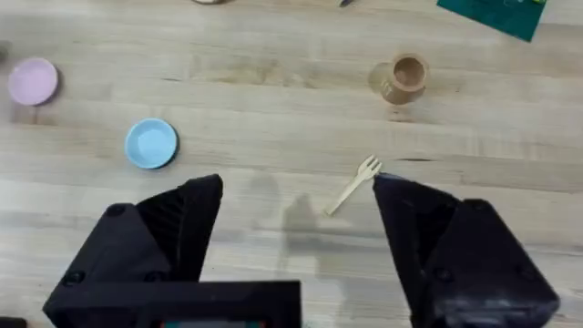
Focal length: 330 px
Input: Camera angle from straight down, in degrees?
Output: 9
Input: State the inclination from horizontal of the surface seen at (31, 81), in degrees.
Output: 1
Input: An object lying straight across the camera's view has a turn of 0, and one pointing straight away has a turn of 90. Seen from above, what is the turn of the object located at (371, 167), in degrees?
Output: 44
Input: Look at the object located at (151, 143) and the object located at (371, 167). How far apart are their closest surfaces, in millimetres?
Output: 244
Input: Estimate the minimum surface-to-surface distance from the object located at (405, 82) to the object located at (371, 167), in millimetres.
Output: 84
